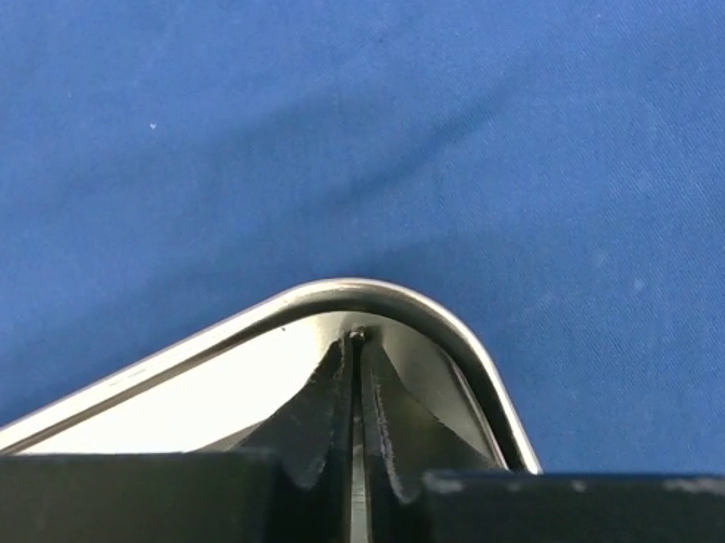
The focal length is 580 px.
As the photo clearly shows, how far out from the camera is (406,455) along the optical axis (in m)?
0.077

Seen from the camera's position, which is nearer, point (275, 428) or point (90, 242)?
point (275, 428)

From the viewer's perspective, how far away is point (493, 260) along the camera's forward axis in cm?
14.3

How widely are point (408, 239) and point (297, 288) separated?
3.0 centimetres

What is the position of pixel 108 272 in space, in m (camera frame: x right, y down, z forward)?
(-0.066, 0.000, 0.149)

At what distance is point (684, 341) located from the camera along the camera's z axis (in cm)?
14.2

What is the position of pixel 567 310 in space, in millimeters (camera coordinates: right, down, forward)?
(51, 10, 143)

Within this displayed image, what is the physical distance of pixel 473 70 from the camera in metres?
0.136

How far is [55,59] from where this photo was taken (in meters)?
0.142

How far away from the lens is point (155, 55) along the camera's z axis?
14.0 cm

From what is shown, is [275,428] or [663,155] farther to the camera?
[663,155]

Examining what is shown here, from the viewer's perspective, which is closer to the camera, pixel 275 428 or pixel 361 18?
pixel 275 428

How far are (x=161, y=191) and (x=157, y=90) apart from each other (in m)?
0.024

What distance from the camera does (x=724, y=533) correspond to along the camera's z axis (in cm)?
3.1

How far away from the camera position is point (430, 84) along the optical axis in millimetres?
138

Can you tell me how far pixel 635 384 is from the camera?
0.475ft

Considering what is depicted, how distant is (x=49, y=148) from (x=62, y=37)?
27mm

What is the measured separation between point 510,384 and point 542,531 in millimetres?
120

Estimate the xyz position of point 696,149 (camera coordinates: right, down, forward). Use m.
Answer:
(0.078, -0.029, 0.136)

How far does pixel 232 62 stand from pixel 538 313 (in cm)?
9.6

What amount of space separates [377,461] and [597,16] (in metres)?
0.113
